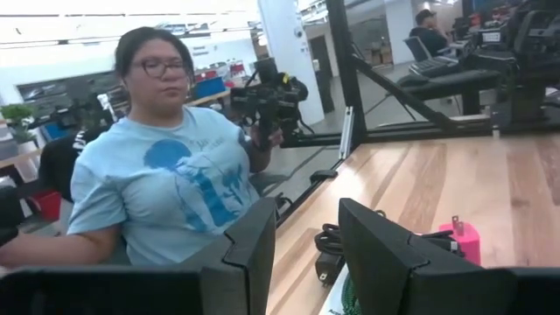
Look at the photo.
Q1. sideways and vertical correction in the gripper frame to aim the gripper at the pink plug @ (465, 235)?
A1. right by 19.1 cm; down by 13.0 cm

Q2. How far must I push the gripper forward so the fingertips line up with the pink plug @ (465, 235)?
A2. 16.4 cm

